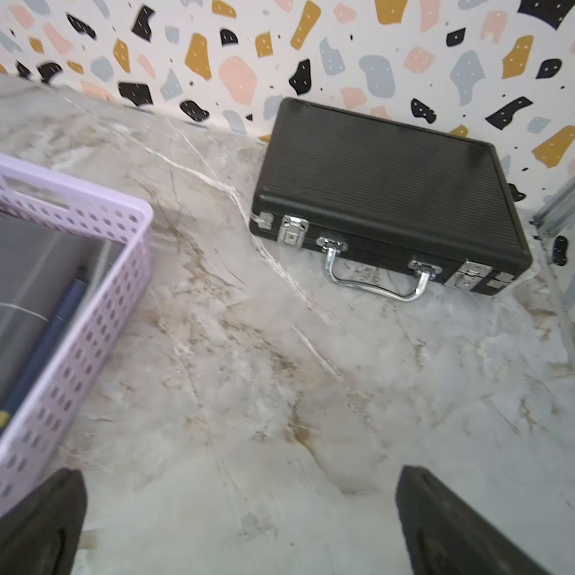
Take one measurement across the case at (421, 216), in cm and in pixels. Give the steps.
Real span ≈ 29.0 cm
Endpoints: (257, 179), (527, 241)
Apparent span = √((527 − 257)² + (241 − 179)²) = 277 px
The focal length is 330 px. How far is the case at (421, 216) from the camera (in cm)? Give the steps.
Depth = focal length × real span ÷ apparent span = 330 × 29.0 ÷ 277 = 34.5 cm
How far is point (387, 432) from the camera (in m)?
0.295
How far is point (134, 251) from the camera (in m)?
0.282
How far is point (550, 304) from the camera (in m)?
0.389
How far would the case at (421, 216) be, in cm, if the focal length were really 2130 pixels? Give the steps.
Depth = focal length × real span ÷ apparent span = 2130 × 29.0 ÷ 277 = 223.0 cm
